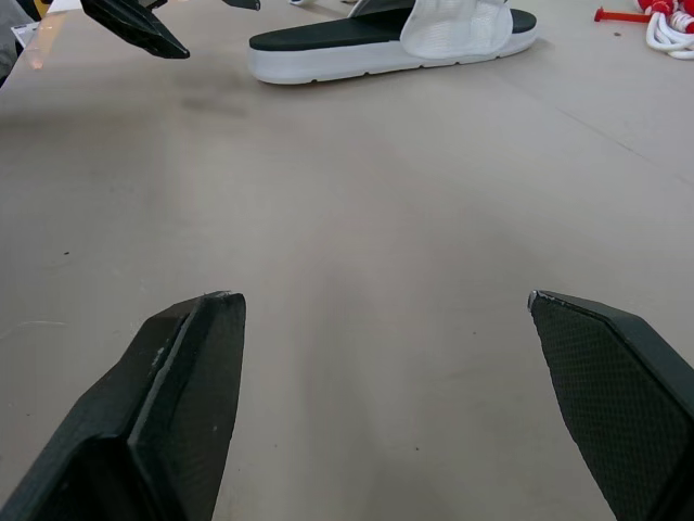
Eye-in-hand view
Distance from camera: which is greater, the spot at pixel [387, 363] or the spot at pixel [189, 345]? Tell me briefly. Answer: The spot at pixel [387, 363] is the farther one.
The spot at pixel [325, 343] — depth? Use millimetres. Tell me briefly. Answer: Depth: 151 mm.
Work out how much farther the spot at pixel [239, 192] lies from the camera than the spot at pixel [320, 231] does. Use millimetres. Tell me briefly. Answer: It's 30 mm deeper.
